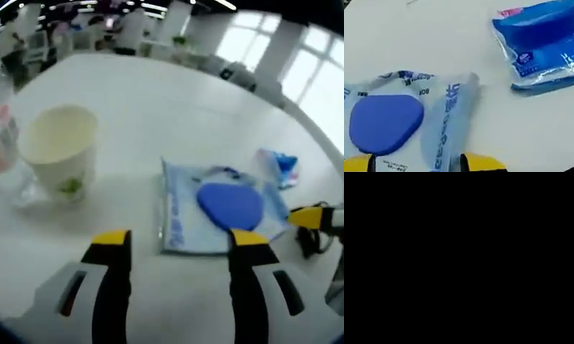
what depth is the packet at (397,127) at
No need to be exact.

Around 0.16 m.

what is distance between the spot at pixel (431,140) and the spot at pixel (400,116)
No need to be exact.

Straight line: 0.05 m.

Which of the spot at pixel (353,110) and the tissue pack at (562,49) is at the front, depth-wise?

The tissue pack at (562,49), it seems.

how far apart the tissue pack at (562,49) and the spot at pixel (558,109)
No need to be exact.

roughly 0.06 m

